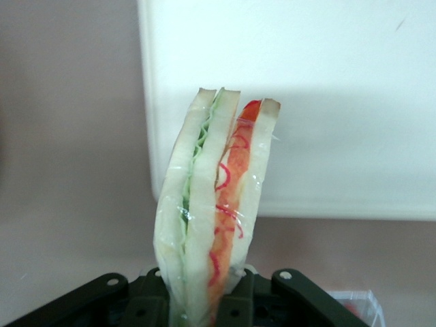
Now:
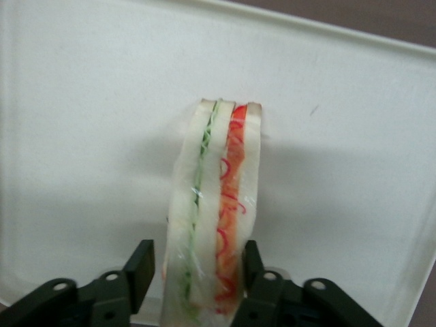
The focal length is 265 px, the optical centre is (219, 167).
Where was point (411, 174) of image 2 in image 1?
out of view
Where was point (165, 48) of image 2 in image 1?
out of view
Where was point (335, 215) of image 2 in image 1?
[416, 114]
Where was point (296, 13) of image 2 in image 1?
out of view
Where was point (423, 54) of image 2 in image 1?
out of view
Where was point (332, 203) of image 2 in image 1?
[414, 104]
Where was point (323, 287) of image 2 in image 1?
on the gripper
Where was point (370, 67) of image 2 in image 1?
out of view
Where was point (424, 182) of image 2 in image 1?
out of view
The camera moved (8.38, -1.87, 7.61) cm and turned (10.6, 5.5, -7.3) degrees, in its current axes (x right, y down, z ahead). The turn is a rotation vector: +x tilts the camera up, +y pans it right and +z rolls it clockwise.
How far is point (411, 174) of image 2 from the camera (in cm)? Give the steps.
Same point in image 1: out of view, so can't triangulate
Depth by eye: about 22.0 cm
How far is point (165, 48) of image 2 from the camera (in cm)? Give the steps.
Same point in image 1: out of view, so can't triangulate
Depth by eye: about 19.0 cm
